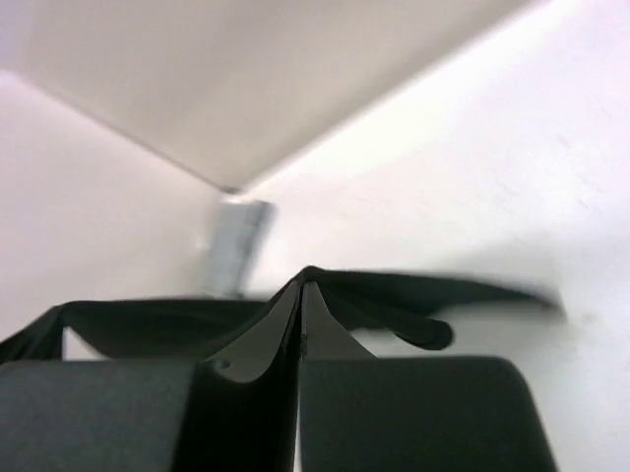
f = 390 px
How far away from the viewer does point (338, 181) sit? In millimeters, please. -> 686 millimeters
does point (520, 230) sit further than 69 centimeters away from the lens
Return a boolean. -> false
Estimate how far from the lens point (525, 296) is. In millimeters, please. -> 378 millimeters
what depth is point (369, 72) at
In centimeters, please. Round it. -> 68 centimeters
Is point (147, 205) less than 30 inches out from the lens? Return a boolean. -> false
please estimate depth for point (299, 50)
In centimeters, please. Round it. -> 65 centimeters
